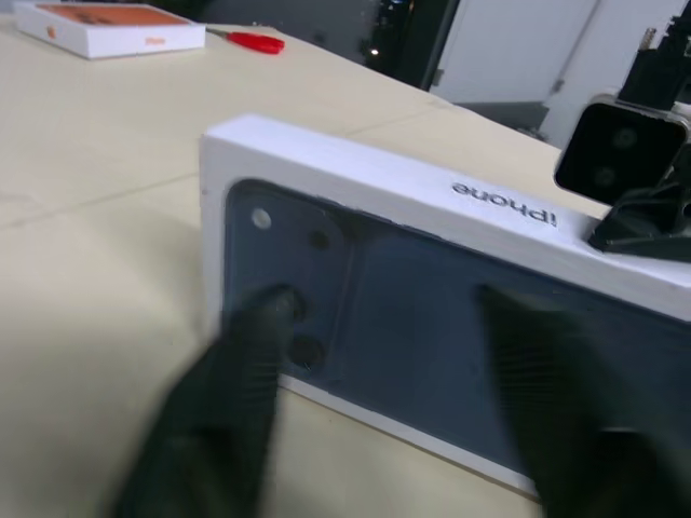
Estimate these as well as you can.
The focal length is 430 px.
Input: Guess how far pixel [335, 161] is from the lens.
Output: 12.1 cm.
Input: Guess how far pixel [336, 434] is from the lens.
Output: 15.8 cm.
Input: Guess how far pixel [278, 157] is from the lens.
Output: 11.8 cm.
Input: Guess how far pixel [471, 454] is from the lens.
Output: 15.3 cm.
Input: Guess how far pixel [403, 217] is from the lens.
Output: 11.7 cm.
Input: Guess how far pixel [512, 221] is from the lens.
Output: 11.0 cm.
